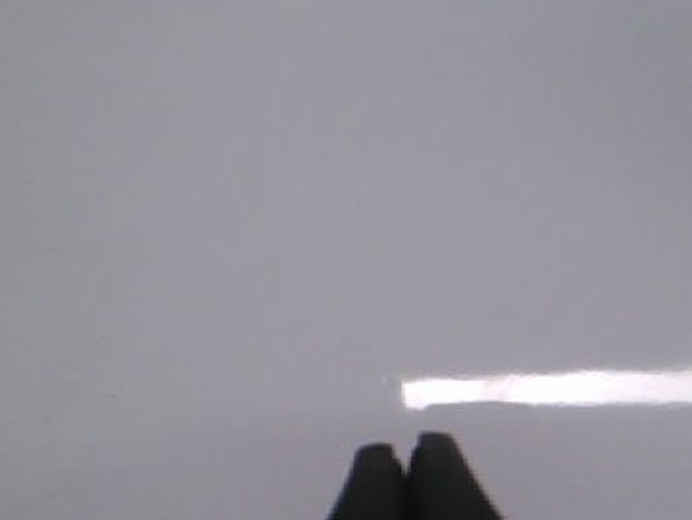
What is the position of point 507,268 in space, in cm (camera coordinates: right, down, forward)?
(4.7, 0.2, 26.8)

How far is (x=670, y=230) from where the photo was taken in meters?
0.26

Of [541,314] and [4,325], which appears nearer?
[541,314]

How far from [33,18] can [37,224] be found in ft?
0.21

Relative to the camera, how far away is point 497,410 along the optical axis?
265 millimetres

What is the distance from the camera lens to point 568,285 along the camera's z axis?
0.26 meters

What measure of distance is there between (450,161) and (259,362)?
8.1 centimetres

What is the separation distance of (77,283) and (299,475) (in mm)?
88

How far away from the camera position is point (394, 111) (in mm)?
277

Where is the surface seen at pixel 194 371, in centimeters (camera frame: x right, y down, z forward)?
(-4.5, 3.3, 28.0)

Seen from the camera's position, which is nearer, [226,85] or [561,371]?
[561,371]

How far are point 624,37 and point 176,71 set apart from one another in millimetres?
134

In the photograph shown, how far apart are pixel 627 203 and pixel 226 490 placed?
0.14 metres

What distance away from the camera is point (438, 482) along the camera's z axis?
3.92 inches

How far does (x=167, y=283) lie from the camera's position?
0.28m

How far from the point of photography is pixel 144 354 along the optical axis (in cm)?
28.3

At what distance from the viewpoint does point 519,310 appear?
266mm

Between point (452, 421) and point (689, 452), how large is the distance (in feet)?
0.22

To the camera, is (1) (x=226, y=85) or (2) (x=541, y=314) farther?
(1) (x=226, y=85)

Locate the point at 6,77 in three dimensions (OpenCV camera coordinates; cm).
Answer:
(-10.4, -5.6, 29.8)

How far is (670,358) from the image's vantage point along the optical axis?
0.26 m
